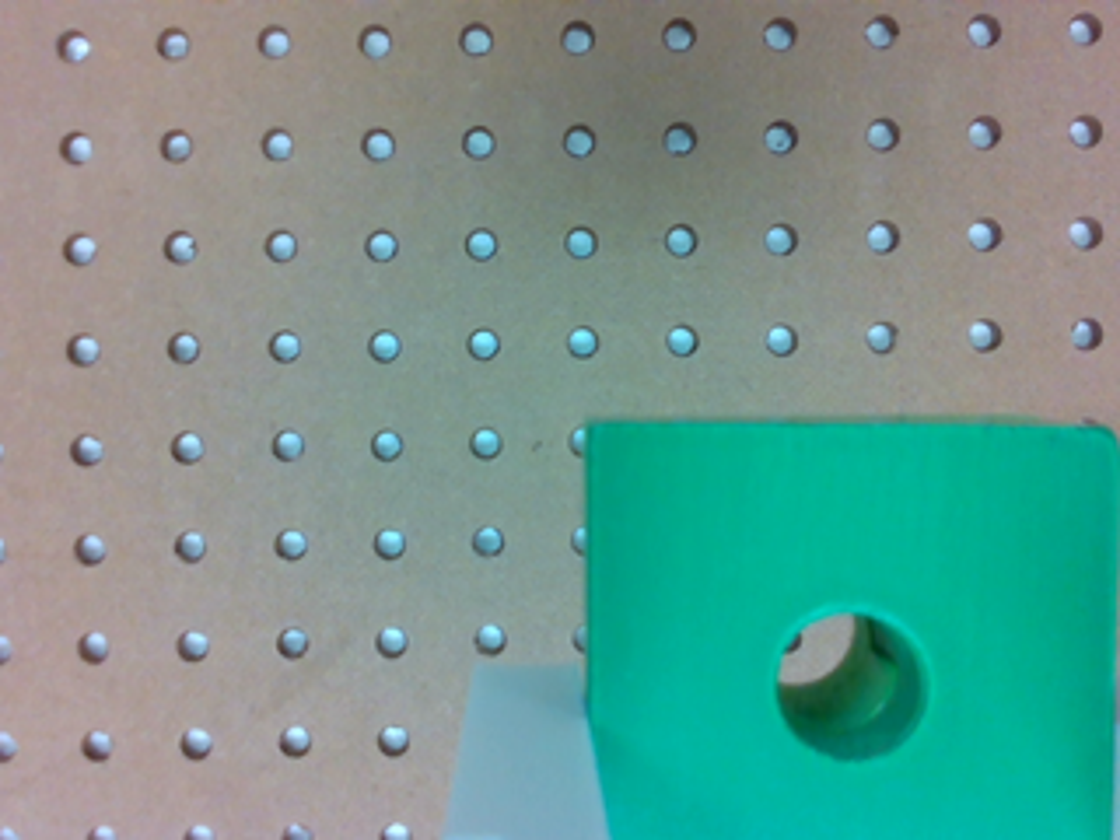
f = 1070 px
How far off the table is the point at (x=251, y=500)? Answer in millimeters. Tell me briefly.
It's 0 mm up.
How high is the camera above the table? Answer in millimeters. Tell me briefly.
The camera is at 273 mm.
